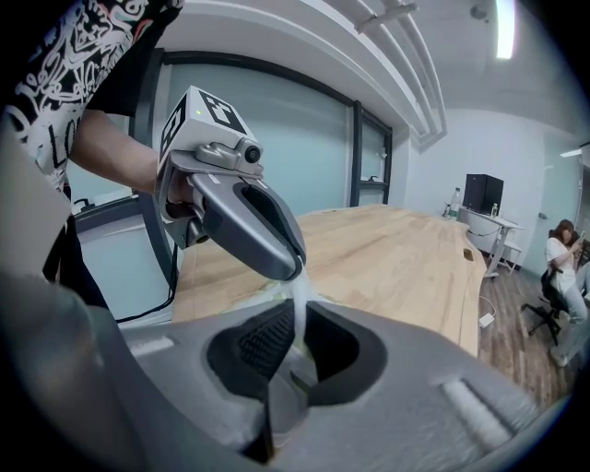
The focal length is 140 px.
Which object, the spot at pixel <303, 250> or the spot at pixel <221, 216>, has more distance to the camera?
The spot at pixel <303, 250>, by depth.

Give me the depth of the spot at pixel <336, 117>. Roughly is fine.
1.1 m, roughly.

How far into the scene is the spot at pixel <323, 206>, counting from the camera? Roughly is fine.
Roughly 1.3 m from the viewpoint.

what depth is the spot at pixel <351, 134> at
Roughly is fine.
Depth: 1.2 m.

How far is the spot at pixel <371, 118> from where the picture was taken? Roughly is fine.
I'd estimate 1.3 m.

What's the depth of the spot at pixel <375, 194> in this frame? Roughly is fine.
That's 1.9 m.

